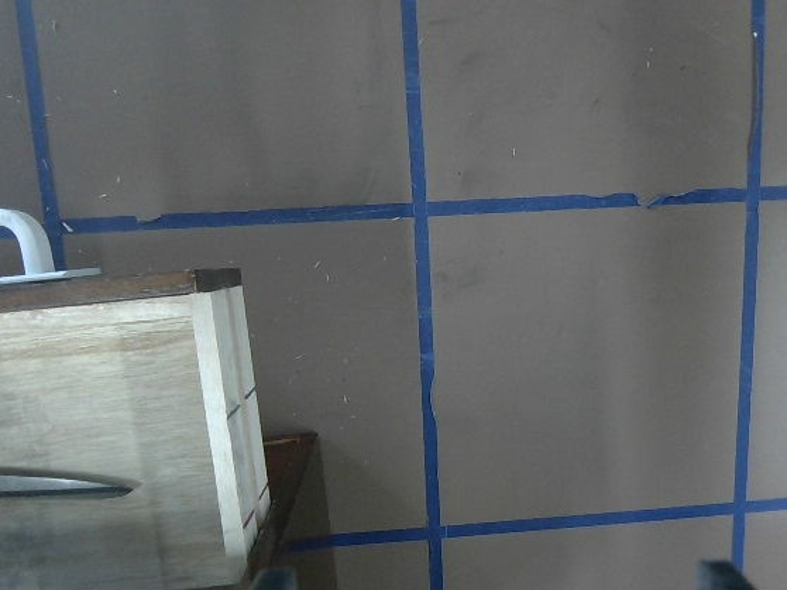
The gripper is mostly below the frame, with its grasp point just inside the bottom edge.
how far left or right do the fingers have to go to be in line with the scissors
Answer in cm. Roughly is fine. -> left 23
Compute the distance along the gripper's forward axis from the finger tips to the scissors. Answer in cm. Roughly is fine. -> 16
